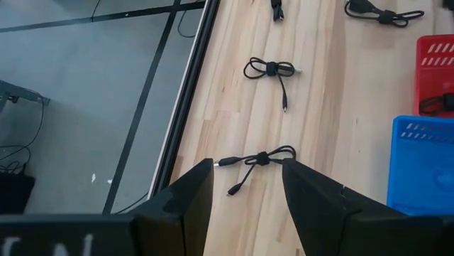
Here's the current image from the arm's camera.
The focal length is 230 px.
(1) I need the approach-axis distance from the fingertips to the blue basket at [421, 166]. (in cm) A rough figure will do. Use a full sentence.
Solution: Ignoring sideways offset, the blue basket at [421, 166] is ahead of the fingertips along the gripper's axis by 17 cm.
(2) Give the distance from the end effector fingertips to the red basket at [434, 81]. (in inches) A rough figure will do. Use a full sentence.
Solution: Measured from the fingertips, the red basket at [434, 81] is 14 in away.
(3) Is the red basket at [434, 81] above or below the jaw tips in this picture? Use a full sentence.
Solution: In the picture, the red basket at [434, 81] is above the jaw tips.
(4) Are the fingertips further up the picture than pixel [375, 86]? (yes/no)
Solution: No.
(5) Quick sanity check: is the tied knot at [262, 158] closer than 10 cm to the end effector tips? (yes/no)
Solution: no
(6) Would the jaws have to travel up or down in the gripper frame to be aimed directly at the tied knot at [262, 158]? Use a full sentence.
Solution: For pointing at the tied knot at [262, 158], the required vertical shift in the gripper's frame is down.
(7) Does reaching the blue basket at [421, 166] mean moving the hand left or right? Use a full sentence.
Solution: Horizontally, the blue basket at [421, 166] is offset from the gripper to the right.
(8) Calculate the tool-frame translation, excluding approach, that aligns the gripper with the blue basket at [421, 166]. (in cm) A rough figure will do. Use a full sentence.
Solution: The in-plane displacement from the gripper axis to the blue basket at [421, 166] amounts to 24 cm right and 9 cm down.
